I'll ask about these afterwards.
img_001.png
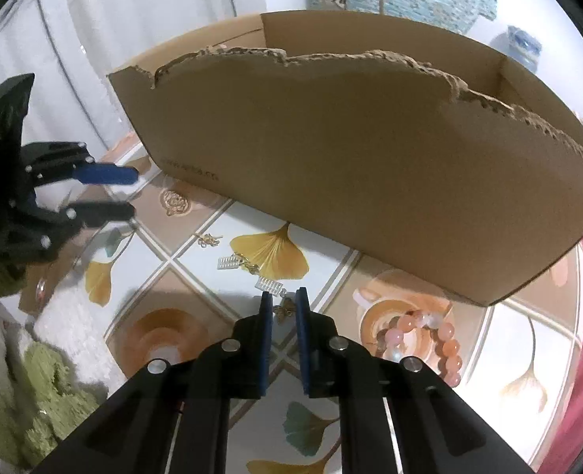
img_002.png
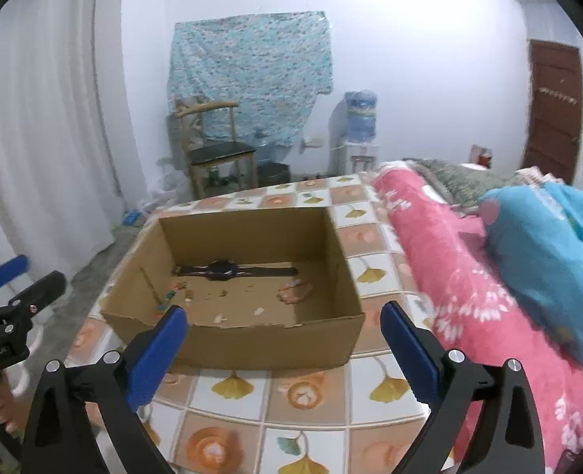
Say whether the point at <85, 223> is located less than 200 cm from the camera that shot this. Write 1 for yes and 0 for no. 1
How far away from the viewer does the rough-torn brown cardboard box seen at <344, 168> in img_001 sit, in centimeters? It's 9.5 cm away.
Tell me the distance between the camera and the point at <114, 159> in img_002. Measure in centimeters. Roughly 134.8 cm.
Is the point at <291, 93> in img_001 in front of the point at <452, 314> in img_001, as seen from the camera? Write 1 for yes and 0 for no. 1
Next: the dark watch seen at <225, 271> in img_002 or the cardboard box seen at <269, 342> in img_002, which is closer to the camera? Pretty sure it's the cardboard box.
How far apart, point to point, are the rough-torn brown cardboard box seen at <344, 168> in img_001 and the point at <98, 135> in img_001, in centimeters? Roughly 131.8 cm in a straight line.
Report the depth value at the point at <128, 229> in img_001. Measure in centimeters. About 17.0 cm.
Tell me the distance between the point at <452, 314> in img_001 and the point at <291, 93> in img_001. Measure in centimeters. Somewhere around 13.8 cm.
